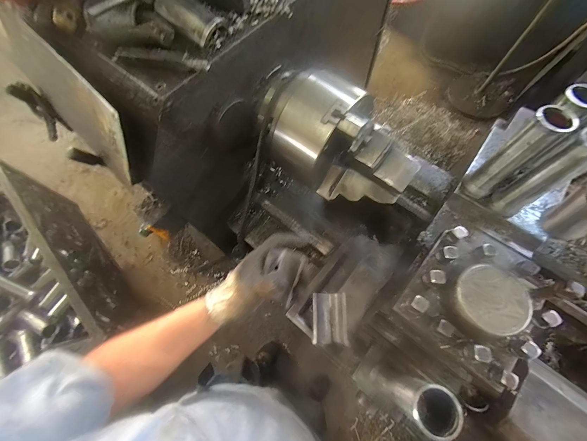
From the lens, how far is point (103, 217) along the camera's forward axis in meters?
1.525

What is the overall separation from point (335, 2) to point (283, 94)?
0.275 meters

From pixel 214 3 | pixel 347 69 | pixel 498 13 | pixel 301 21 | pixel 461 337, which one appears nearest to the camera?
pixel 461 337

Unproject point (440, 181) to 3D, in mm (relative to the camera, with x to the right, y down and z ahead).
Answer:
(345, -92, 605)

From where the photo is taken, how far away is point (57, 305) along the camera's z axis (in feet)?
2.882

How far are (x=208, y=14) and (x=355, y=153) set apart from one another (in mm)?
299

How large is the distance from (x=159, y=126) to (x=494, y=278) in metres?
0.496

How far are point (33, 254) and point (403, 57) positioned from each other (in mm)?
2436

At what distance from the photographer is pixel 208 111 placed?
0.429m

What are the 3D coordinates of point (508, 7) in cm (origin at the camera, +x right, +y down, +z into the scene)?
(138.9, -137.3, 166.1)

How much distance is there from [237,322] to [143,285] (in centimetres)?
54.7

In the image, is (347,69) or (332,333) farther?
(347,69)

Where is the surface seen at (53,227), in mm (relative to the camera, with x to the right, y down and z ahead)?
(-983, 27, 1051)

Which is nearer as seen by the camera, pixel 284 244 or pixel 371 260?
pixel 284 244

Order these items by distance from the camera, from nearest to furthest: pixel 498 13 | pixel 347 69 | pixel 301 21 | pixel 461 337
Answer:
1. pixel 461 337
2. pixel 301 21
3. pixel 347 69
4. pixel 498 13

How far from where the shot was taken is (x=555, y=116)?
0.372 m

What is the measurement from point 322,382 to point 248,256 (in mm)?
1023

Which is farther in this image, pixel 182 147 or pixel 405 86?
pixel 405 86

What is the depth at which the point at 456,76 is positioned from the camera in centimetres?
185.8

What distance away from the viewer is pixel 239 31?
400 mm

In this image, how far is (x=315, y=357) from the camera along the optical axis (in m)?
1.148

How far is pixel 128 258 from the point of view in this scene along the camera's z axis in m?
1.423

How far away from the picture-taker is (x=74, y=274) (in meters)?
0.948
